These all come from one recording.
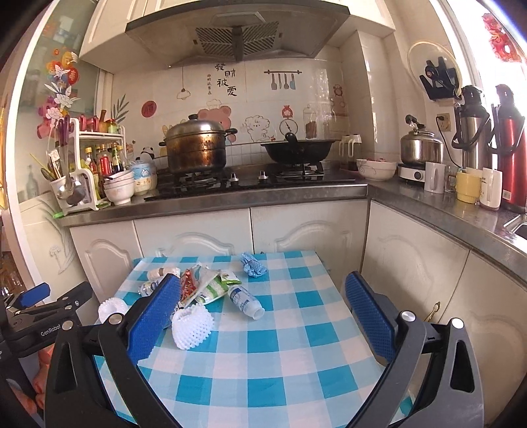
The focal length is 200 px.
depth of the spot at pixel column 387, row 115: 80.1 cm
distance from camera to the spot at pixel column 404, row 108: 75.0 cm
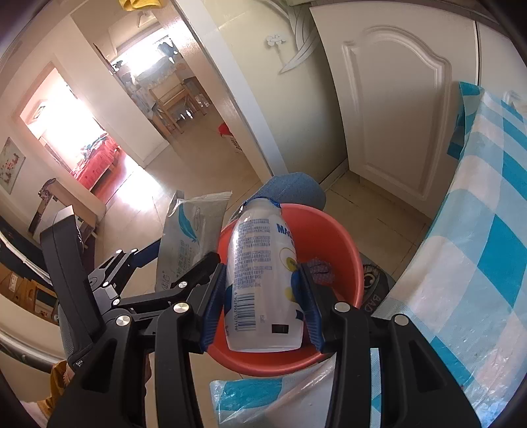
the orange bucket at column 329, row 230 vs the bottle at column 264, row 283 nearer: the bottle
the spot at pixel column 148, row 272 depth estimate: 108.1 cm
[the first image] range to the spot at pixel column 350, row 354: 27.6 cm
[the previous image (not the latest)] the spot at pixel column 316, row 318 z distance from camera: 37.7 cm
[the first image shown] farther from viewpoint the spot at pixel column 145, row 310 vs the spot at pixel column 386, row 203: the spot at pixel column 386, row 203
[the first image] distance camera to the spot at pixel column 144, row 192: 76.1 cm
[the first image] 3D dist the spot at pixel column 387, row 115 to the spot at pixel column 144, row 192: 121.5 cm
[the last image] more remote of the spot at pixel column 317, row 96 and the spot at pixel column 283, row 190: the spot at pixel column 317, row 96
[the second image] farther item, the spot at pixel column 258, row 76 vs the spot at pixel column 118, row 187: the spot at pixel column 118, row 187
